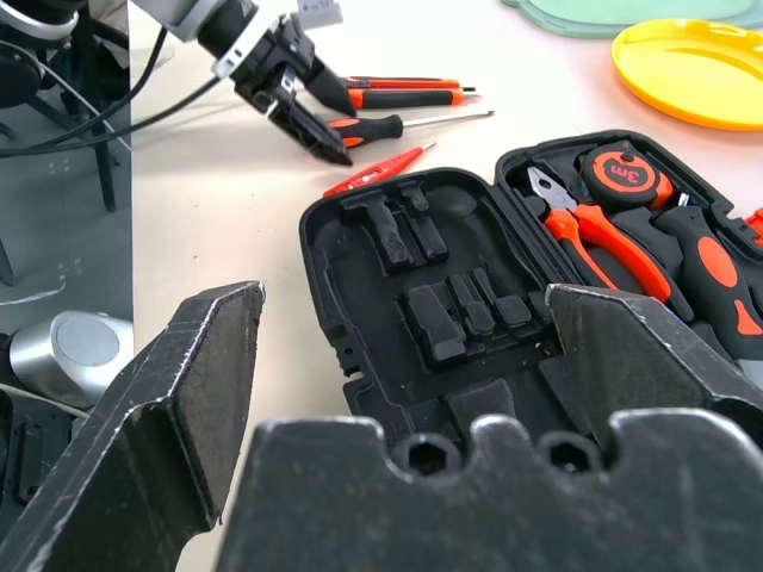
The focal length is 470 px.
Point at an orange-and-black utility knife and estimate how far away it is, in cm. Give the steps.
Location: (621, 179)
Edge pixels: (590, 151), (653, 208)
Apparent size = √((653 − 590)² + (208 − 151)²) = 85 px
Actual size ≈ 6.3 cm
Distance from the camera = focal length × actual size ÷ apparent size = 470 × 6.3 ÷ 85 = 34.8 cm
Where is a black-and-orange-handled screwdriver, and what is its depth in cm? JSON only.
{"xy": [364, 98], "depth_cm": 42.5}
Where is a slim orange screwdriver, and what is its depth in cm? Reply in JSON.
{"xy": [388, 167], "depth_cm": 38.2}
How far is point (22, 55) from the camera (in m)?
0.315
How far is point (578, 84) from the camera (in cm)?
47.2
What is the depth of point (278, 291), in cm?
31.6
